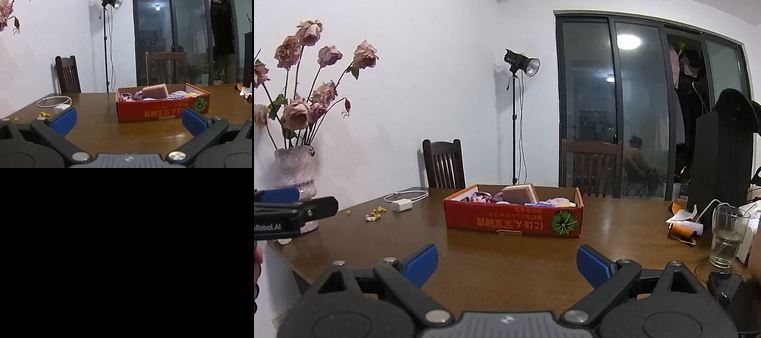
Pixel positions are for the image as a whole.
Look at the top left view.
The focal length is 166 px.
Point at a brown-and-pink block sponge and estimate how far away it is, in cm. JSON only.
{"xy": [156, 92], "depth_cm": 66.3}
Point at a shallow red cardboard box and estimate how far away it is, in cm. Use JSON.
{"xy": [162, 108], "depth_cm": 52.5}
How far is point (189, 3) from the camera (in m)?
2.32
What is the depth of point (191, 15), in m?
2.34
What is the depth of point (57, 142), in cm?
6.8
